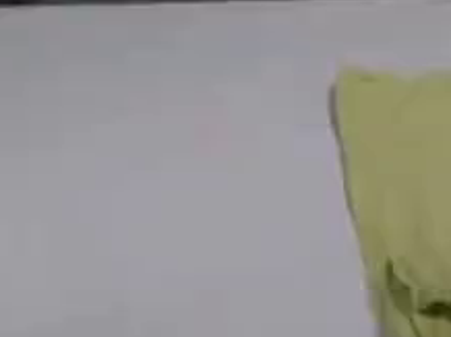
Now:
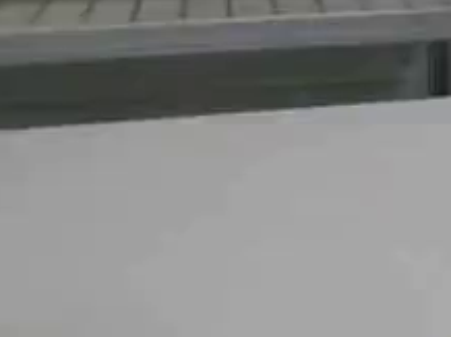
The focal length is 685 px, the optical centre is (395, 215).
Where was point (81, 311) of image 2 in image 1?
[178, 77]
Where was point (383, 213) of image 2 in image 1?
[359, 48]
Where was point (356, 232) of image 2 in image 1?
[339, 54]
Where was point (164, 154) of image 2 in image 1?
[231, 17]
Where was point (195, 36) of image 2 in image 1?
out of view
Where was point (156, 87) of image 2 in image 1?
hidden
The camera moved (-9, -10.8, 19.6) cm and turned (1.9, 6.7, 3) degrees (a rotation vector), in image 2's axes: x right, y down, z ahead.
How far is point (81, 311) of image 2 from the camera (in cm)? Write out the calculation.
Same point in image 1: (178, 77)
Lens distortion: small
With the camera's turn undone = (178, 77) rotated by (-1.9, -6.7, -3) degrees = (81, 109)
Shift in y = 109 - 311 = -202 px
Pixels from centre = 109 - 215 = -106 px
Depth = (focal length * move down - pixels from centre * move ahead) / shift = (685 * (-10.8) - (-106) * 19.6) / (-202) = (-7398 - (-2077.6)) / (-202) = -5320.4 / (-202) = 26.3 cm
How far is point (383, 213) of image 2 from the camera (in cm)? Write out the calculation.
Same point in image 1: (359, 48)
Lens distortion: small
With the camera's turn undone = (359, 48) rotated by (-1.9, -6.7, -3) degrees = (270, 74)
Shift in y = 74 - 213 = -139 px
Pixels from centre = 74 - 215 = -141 px
Depth = (focal length * move down - pixels from centre * move ahead) / shift = (685 * (-10.8) - (-141) * 19.6) / (-139) = (-7398 - (-2763.6)) / (-139) = -4634.4 / (-139) = 33.3 cm
